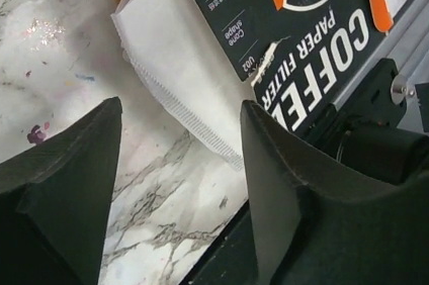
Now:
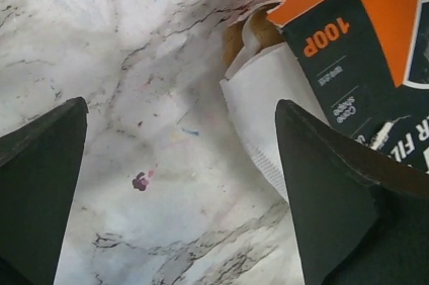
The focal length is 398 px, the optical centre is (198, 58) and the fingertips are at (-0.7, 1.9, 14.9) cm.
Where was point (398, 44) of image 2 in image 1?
out of view
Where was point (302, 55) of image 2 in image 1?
out of view
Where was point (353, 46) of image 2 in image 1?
out of view
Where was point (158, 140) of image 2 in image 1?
[50, 90]
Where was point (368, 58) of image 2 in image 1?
out of view
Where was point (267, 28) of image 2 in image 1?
out of view
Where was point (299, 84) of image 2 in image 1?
[190, 10]
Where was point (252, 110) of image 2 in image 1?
[146, 41]
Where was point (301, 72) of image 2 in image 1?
out of view
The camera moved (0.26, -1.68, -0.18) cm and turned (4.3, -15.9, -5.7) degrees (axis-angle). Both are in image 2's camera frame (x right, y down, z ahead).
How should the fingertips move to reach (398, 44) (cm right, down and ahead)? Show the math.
Match in image 1: out of view, so can't triangulate
Depth ≈ 18.4 cm
Right of the camera = (x - centre x) * depth / focal length = (398 - 198) * 18.4 / 398 = 9.2 cm
Down from the camera = (y - centre y) * depth / focal length = (44 - 58) * 18.4 / 398 = -0.6 cm
From the fingertips = (right, down, depth) - fingertips = (9.2, -0.6, 18.4) - (-0.7, 1.9, 14.9) = (9.9, -2.5, 3.5) cm
Between the fingers? no
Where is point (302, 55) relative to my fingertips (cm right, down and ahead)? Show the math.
Match in image 1: out of view, so can't triangulate
Depth ≈ 16.6 cm
Right of the camera = (x - centre x) * depth / focal length = (302 - 198) * 16.6 / 398 = 4.3 cm
Down from the camera = (y - centre y) * depth / focal length = (55 - 58) * 16.6 / 398 = -0.1 cm
From the fingertips = (right, down, depth) - fingertips = (4.3, -0.1, 16.6) - (-0.7, 1.9, 14.9) = (5.0, -2.0, 1.7) cm
Between the fingers? no
